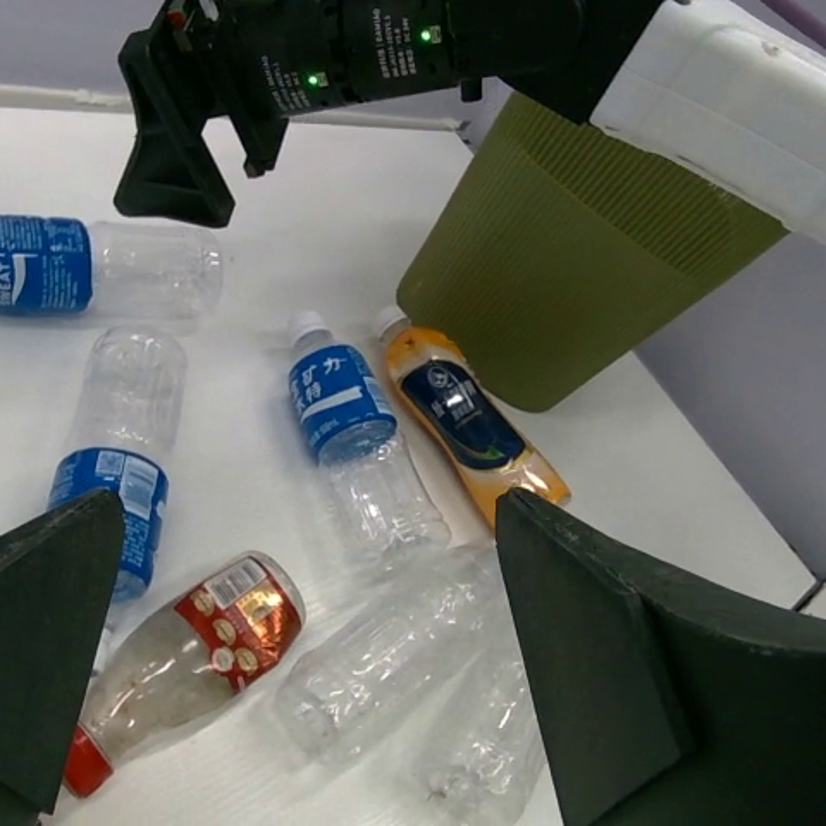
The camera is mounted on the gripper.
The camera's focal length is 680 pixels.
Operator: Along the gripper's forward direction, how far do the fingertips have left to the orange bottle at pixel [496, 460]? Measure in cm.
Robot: About 21.7cm, forward only.
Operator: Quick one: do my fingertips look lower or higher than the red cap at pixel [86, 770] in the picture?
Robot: The fingertips are higher in the picture.
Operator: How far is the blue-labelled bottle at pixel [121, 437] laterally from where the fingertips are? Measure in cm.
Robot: 11.4cm left, approximately.
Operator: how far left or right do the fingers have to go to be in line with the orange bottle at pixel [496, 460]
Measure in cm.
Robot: Around 12.9cm right.
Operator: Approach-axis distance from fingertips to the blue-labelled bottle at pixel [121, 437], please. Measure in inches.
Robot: Roughly 6.0in ahead of the tips.
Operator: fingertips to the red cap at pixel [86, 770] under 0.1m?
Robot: nope
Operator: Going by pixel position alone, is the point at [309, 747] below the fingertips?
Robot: Yep.
